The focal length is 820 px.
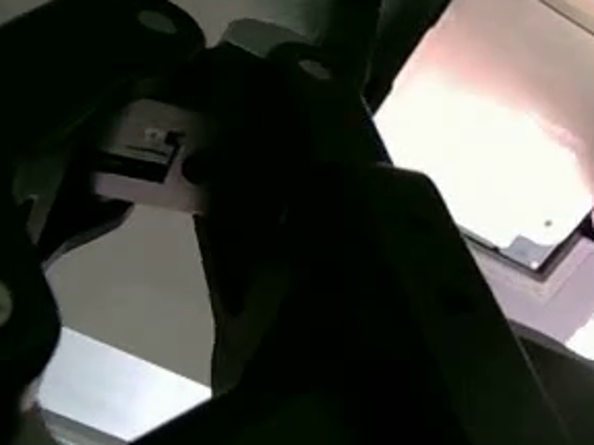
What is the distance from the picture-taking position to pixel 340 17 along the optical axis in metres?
0.135

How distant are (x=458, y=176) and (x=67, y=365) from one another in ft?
0.380

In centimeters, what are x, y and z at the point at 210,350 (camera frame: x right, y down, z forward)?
(-1.9, 2.9, 19.9)

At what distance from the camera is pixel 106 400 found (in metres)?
0.218

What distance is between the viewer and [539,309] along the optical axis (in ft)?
0.568

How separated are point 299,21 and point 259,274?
0.058 metres

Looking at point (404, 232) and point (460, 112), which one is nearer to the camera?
point (404, 232)

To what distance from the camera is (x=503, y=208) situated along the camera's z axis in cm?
14.5

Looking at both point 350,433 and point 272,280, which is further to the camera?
point 272,280

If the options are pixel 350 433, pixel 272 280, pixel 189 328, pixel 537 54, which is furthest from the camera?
pixel 189 328

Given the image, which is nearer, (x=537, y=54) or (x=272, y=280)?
(x=272, y=280)

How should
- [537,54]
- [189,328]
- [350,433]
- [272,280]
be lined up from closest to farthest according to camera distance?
[350,433] → [272,280] → [537,54] → [189,328]

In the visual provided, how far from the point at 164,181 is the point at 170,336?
9.2 cm

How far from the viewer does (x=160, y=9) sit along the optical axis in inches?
4.43

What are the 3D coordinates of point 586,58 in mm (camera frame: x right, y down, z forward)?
(47, -26, 126)

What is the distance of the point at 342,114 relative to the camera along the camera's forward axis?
0.351 ft

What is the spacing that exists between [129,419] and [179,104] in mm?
135

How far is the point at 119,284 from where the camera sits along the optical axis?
190 millimetres

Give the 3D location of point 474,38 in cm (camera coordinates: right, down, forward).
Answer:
(2.8, -3.0, 12.7)

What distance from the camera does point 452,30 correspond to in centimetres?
12.7

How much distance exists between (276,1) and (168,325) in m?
0.083

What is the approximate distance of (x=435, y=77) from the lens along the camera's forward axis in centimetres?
13.2

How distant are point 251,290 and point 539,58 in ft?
0.196
